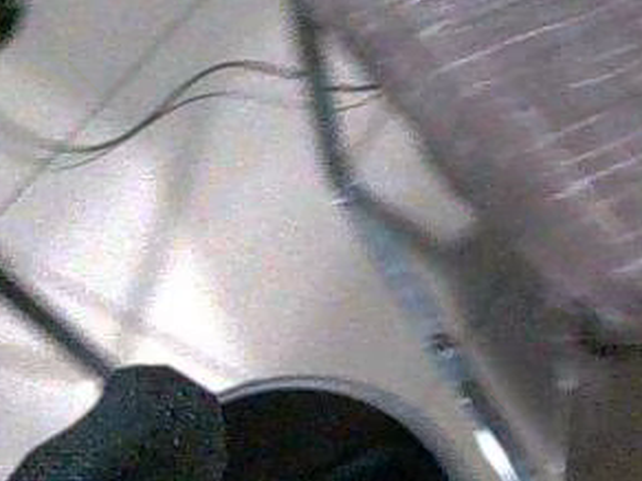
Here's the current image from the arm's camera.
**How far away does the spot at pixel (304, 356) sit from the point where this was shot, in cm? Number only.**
82.8

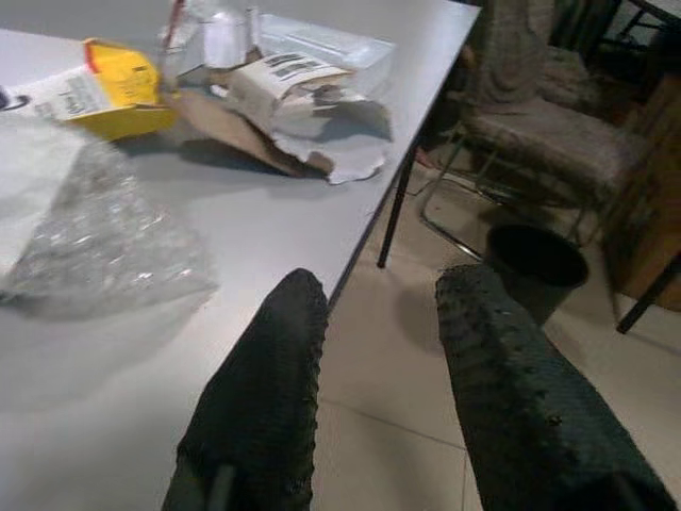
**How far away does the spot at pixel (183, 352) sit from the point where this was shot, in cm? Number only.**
16.9

